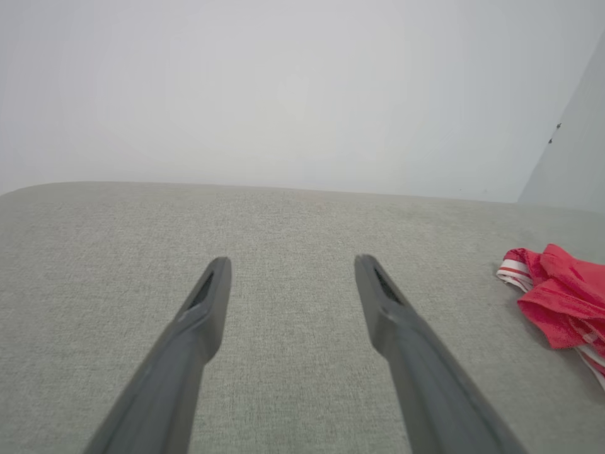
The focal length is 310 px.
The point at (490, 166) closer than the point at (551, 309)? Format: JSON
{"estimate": false}
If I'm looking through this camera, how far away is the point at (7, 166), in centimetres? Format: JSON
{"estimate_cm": 57.0}
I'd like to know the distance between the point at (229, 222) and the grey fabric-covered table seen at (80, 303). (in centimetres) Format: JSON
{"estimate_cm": 16.4}
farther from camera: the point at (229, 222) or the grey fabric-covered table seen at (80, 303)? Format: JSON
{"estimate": "point at (229, 222)"}
